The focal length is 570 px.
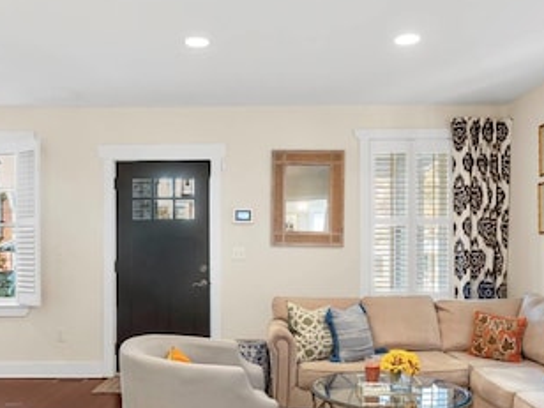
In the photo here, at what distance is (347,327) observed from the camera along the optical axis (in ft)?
14.2

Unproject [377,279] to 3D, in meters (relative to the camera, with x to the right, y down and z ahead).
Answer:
(1.00, 0.73, 5.44)

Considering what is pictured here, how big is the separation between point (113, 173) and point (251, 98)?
1.52 metres

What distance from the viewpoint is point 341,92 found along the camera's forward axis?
202 inches

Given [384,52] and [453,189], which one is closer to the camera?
[384,52]

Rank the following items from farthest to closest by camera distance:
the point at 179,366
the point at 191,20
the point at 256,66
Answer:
the point at 256,66
the point at 191,20
the point at 179,366

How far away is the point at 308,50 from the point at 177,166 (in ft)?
6.69

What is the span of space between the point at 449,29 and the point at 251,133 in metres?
2.27

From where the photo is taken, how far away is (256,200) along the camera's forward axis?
5502 mm

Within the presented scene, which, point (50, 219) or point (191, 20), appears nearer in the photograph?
point (191, 20)

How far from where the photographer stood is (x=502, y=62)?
436cm

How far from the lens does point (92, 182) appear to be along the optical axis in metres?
5.56

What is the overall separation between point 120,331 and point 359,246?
8.04 ft

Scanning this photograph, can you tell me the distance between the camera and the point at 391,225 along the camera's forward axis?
5.47 m

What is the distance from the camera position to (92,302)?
17.9 feet

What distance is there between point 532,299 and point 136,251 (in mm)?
3544

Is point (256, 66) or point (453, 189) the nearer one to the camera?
point (256, 66)

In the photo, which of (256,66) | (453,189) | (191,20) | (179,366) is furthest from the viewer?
(453,189)

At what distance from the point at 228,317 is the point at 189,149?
1.65 meters

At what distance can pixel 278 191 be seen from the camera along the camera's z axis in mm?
5488

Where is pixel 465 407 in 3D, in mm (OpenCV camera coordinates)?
(955, 1007, 2766)

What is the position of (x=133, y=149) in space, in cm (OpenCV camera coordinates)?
(-133, -51, 556)

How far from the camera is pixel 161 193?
18.4 ft
